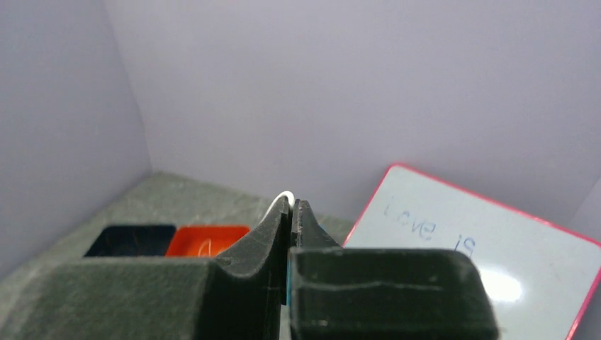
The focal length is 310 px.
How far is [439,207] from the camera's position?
0.658m

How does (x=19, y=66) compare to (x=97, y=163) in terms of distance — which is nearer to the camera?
(x=19, y=66)

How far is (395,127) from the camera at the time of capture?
2.305ft

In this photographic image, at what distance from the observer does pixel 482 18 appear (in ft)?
1.756

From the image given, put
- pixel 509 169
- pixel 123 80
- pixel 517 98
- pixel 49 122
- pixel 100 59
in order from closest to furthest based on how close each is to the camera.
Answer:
pixel 517 98 < pixel 509 169 < pixel 49 122 < pixel 100 59 < pixel 123 80

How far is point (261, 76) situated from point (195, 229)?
0.417 meters

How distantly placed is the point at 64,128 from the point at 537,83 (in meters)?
1.065

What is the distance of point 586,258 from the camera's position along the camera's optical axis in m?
0.506

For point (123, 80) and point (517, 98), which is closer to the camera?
point (517, 98)

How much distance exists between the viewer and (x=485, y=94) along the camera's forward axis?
23.46 inches

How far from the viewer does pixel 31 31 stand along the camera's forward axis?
67.4 centimetres

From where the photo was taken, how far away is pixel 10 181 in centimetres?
69.3

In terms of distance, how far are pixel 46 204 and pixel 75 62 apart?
36.8 centimetres

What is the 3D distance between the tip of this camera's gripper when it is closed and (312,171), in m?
0.701

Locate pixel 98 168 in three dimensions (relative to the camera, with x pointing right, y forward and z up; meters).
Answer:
(-0.607, 0.893, 0.001)

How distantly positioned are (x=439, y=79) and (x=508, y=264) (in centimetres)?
37.4

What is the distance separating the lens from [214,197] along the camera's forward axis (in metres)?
0.956

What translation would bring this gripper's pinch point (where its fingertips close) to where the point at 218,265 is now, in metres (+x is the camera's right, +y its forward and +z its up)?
(-0.005, -0.111, 0.007)

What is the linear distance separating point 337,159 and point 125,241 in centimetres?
59.0

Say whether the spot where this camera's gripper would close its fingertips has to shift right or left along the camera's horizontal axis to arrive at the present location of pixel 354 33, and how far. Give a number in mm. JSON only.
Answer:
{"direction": "right", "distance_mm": 104}

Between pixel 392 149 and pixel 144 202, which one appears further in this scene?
pixel 144 202

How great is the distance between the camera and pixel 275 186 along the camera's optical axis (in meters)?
0.926

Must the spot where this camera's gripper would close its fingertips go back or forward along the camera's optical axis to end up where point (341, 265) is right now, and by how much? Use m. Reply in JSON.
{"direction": "back", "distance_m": 0.117}

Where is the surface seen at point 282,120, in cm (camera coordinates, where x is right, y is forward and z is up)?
(-6.2, 80.5, 12.7)

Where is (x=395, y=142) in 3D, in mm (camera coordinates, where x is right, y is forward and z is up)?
(209, 720, 61)

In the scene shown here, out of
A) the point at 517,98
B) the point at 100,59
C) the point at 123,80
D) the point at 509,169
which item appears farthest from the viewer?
the point at 123,80

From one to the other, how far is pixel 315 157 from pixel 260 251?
0.745 meters
